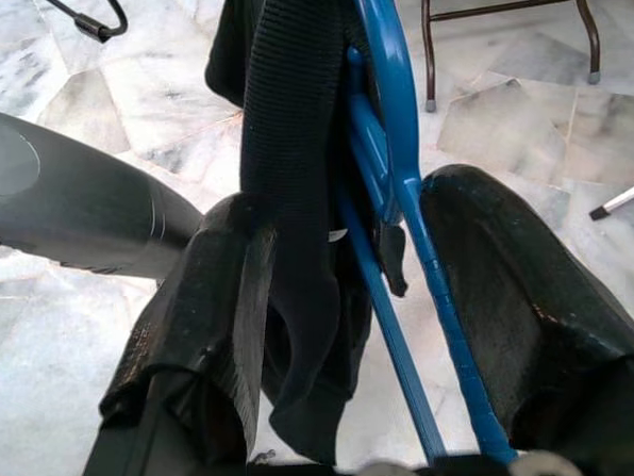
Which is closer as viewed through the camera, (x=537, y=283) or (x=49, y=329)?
(x=537, y=283)

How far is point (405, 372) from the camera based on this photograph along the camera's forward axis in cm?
17.8

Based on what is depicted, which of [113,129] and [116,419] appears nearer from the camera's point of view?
[116,419]

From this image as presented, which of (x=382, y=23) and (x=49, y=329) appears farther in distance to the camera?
(x=49, y=329)

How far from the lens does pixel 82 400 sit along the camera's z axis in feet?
2.722

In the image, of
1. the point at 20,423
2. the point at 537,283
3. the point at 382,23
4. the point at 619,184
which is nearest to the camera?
the point at 537,283

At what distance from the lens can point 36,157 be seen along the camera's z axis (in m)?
0.273

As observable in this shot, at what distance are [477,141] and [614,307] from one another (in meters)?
1.088

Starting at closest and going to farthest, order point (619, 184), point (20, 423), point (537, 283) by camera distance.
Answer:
point (537, 283), point (20, 423), point (619, 184)

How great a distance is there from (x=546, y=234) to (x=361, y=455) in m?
0.782

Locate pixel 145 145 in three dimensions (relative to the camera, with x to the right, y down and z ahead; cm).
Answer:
(-43.8, -23.6, 109.0)

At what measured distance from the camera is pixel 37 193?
0.269 m

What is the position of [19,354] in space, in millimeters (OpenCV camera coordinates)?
(-605, 236, 868)

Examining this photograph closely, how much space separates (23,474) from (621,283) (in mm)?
1219

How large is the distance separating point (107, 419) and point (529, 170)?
43.85 inches

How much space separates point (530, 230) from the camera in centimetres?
6.7

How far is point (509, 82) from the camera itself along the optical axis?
1152mm

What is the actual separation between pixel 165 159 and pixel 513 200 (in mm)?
1093

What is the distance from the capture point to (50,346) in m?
0.876

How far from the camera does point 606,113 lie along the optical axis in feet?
3.612

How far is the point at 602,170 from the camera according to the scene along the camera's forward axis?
1.020 m

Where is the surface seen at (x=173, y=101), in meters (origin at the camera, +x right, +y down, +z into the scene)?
(-0.385, -0.367, 1.151)

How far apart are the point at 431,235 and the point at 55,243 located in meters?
0.281
